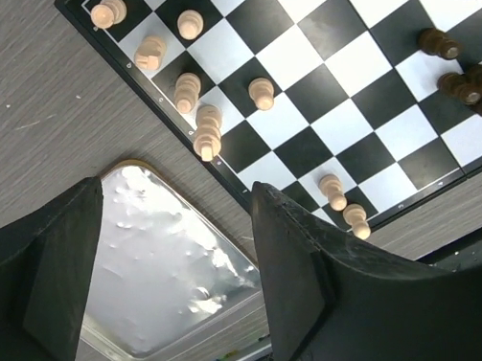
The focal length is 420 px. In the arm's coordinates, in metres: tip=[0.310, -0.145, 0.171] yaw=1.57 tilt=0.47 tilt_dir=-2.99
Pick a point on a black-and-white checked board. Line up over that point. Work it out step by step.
Black-and-white checked board: at (315, 8)
Spot straight below the gripper: (190, 87)
Offset right in the image ≈ 0.076 m
Offset up in the image ≈ 0.048 m
Image right, in the arm's axes = (cos(yaw), sin(yaw)) = (cos(1.57), sin(1.57)) = (0.001, 1.000)
Image up, in the arm's axes = (-sin(yaw), cos(yaw)) = (-1.000, 0.001)
Move = offset right × image right + offset up × image up = 0.076 × (0.001, 1.000) + 0.048 × (-1.000, 0.001) = (-0.048, 0.076) m
Target = tip + move = (0.310, -0.145) + (-0.048, 0.076) = (0.262, -0.069) m
Distance to move = √((-0.048)² + 0.076²) = 0.090 m
Already lined up (within 0.02 m)? 0.090 ≥ 0.02, so no
